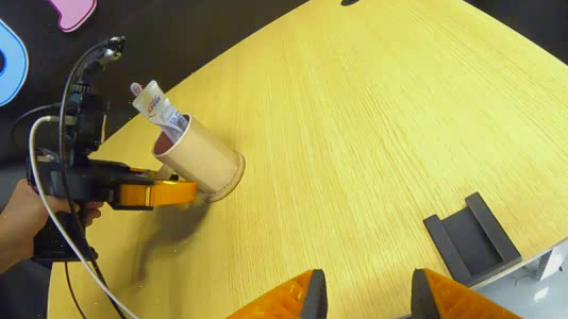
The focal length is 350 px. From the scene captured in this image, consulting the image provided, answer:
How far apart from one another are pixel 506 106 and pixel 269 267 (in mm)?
290

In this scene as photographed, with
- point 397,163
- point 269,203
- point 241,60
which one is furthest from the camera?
point 241,60

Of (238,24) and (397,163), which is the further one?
(238,24)

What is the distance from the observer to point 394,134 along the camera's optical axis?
333 millimetres

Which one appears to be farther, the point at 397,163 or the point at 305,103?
the point at 305,103

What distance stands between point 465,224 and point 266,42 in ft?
1.966

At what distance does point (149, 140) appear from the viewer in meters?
0.715

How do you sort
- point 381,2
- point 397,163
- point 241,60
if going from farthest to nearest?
1. point 241,60
2. point 381,2
3. point 397,163

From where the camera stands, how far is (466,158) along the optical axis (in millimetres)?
259

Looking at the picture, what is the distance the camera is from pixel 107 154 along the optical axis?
2.772 feet

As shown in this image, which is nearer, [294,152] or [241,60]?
[294,152]

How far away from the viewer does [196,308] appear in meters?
0.360

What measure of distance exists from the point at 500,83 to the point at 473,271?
0.211 m

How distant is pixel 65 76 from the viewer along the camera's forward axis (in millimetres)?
729

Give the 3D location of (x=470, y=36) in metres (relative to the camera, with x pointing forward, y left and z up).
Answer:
(0.338, -0.220, 0.166)

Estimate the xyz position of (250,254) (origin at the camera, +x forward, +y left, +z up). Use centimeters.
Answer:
(36.0, 4.0, -11.8)

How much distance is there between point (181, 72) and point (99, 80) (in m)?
0.229

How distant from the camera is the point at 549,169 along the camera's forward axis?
199mm

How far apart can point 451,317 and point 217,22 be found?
0.786m

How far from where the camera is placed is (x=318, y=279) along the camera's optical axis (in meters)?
0.146

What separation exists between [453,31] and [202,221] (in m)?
0.431

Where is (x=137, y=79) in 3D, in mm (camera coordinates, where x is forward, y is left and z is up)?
(806, 388, 221)

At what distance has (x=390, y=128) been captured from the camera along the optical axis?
1.119 feet
